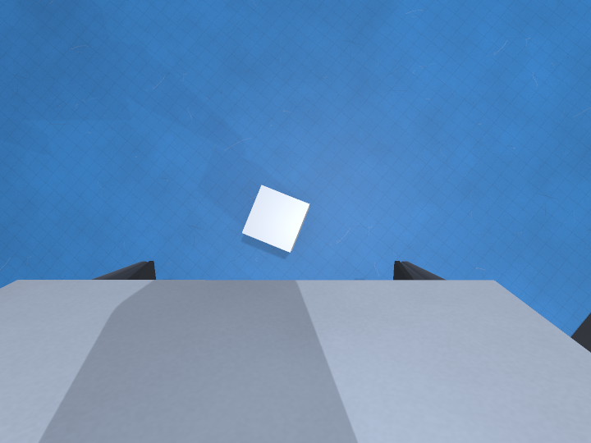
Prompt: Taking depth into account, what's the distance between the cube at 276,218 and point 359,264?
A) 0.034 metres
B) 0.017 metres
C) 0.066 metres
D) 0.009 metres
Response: C

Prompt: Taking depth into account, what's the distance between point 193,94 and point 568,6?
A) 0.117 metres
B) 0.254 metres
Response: B

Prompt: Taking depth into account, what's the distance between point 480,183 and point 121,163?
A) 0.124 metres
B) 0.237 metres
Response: B

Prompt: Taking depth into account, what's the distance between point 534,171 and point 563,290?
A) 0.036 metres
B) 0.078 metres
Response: B

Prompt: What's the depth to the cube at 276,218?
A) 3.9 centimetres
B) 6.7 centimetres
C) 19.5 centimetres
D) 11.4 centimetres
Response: C

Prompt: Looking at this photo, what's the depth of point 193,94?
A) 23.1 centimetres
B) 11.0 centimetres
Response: A

